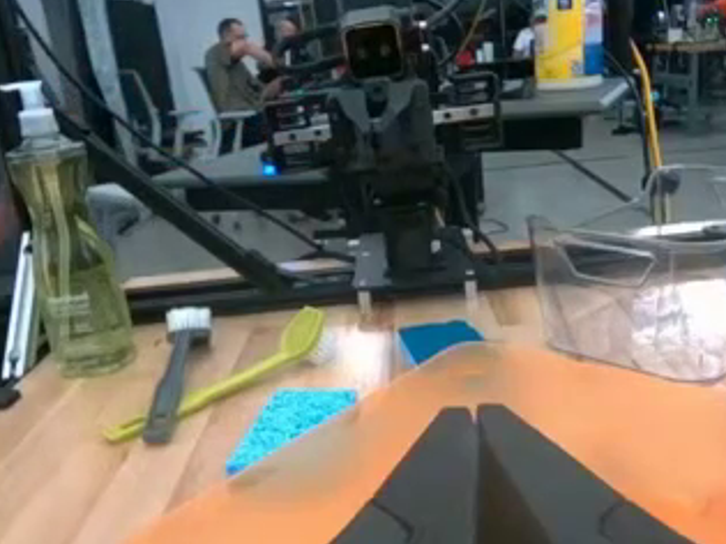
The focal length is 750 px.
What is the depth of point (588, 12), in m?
1.151
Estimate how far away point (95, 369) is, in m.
0.651
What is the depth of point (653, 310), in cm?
60.7
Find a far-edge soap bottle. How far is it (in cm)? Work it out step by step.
Location: (79, 291)
Opposite edges: (25, 83), (101, 373)
Size in the image = √((101 − 25)² + (373 − 83)²) = 300 px
Real size ≈ 24.7 cm
Depth = focal length × real size / size in the image = 750 × 24.7 / 300 = 61.8 cm
